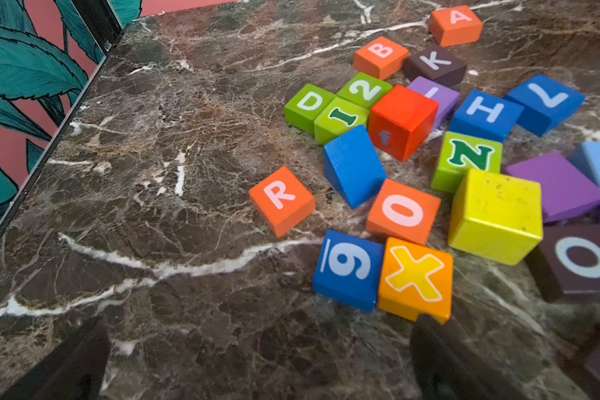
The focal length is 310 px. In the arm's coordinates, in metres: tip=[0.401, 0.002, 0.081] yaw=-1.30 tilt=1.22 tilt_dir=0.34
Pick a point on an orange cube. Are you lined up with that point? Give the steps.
Orange cube: pixel (282, 200)
Where the gripper would land if lowered vertically: (284, 374)
Gap right in the picture ≈ 0.005 m
Gap up in the picture ≈ 0.079 m
Picture right, in the arm's axes = (cos(yaw), sin(yaw)) = (cos(-1.30), sin(-1.30)) = (0.267, -0.964)
Picture up, in the arm's axes = (-sin(yaw), cos(yaw)) = (0.964, 0.267)
Move = gap right · picture right + gap up · picture up = 0.005 · (0.267, -0.964) + 0.079 · (0.964, 0.267) = (0.077, 0.016) m
Goal = tip + move = (0.401, 0.002) + (0.077, 0.016) = (0.478, 0.018) m
Distance to move = √(0.077² + 0.016²) = 0.079 m
Lined up (within 0.02 m)? 0.079 ≥ 0.02, so no
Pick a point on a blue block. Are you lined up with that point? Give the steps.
Blue block: pixel (352, 257)
Where the gripper would land if lowered vertically: (284, 374)
Gap right in the picture ≈ 0.039 m
Gap up in the picture ≈ 0.042 m
Picture right, in the arm's axes = (cos(yaw), sin(yaw)) = (cos(-1.30), sin(-1.30)) = (0.267, -0.964)
Picture up, in the arm's axes = (-sin(yaw), cos(yaw)) = (0.964, 0.267)
Move = gap right · picture right + gap up · picture up = 0.039 · (0.267, -0.964) + 0.042 · (0.964, 0.267) = (0.051, -0.026) m
Goal = tip + move = (0.401, 0.002) + (0.051, -0.026) = (0.452, -0.024) m
Distance to move = √(0.051² + (-0.026)²) = 0.057 m
Lined up (within 0.02 m)? 0.057 ≥ 0.02, so no
